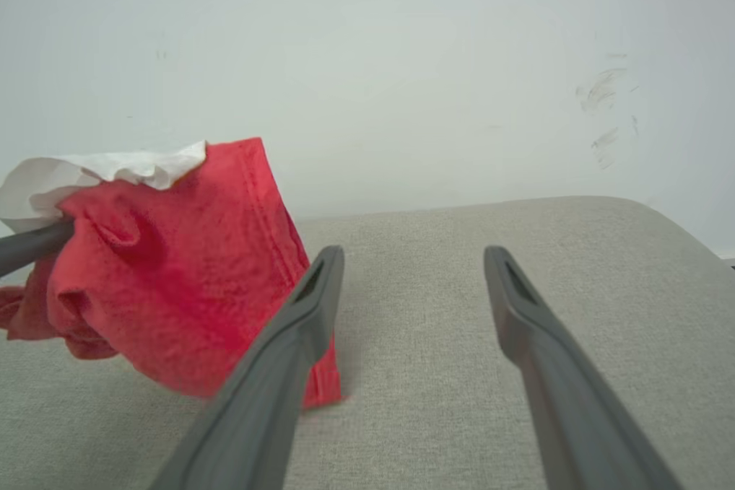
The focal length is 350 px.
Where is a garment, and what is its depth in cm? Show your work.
Pixel: (179, 268)
Edges: (87, 359), (262, 147)
Span in the image = sqrt((262 - 87)**2 + (359 - 147)**2) = 275 px
True span ~ 16.1 cm
Depth = focal length * true span / span in the image = 350 * 16.1 / 275 = 20.5 cm
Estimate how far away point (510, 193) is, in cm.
69.0
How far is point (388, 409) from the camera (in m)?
0.246
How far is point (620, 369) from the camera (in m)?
0.257
